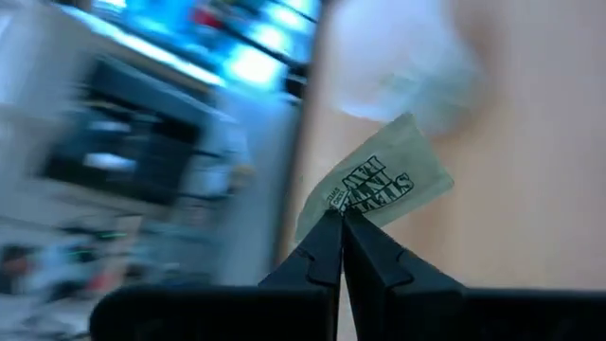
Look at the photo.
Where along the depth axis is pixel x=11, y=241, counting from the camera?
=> 235.0 centimetres
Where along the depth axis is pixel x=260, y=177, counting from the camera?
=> 247.3 centimetres
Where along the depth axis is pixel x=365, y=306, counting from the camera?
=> 7.6 centimetres
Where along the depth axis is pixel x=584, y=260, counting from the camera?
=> 16.6 centimetres
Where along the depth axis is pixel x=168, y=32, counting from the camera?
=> 280.0 centimetres
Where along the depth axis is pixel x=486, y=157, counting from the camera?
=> 22.7 centimetres
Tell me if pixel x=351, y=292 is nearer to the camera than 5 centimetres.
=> nope
